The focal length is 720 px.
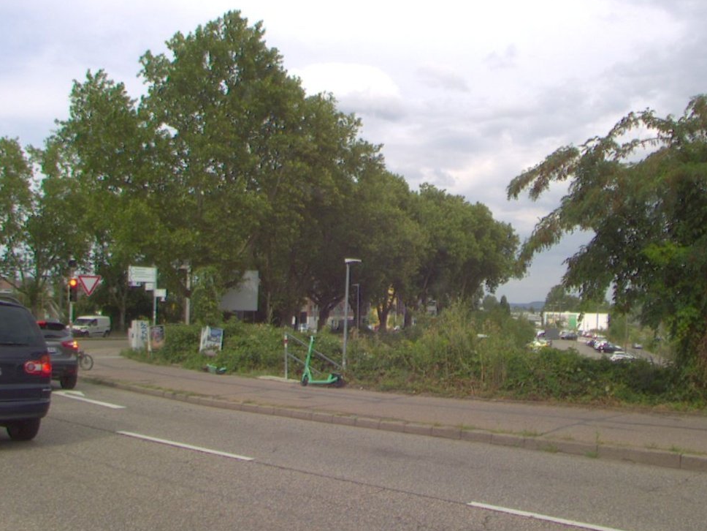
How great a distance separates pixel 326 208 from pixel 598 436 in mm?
45609

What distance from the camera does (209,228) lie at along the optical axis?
46497 millimetres

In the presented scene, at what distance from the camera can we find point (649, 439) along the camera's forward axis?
8.96 m

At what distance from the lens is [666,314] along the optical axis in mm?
11899

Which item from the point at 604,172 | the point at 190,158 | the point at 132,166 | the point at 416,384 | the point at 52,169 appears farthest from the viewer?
the point at 52,169

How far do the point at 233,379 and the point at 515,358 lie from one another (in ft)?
24.9

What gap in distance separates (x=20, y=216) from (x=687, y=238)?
65.8 metres

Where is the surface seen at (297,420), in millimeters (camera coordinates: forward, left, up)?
(11918, 931, -2493)

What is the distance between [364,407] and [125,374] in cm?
967

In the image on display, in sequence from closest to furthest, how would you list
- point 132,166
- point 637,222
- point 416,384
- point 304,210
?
point 637,222 < point 416,384 < point 132,166 < point 304,210

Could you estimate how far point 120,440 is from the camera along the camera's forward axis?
30.1 ft

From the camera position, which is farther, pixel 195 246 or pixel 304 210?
pixel 304 210

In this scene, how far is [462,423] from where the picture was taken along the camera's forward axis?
1036 centimetres

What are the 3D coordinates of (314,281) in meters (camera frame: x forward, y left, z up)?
(66.74, 3.56, -1.50)

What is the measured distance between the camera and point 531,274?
1293cm

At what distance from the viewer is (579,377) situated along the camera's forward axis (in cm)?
1353

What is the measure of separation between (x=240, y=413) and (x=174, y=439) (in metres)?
3.57

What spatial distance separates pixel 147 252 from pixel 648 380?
34055mm

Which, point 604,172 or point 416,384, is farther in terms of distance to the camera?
point 416,384

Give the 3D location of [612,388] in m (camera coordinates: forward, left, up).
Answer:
(12.78, -4.72, -2.14)

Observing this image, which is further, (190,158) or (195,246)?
(190,158)

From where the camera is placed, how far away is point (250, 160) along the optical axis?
149ft

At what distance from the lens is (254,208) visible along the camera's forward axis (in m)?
43.9
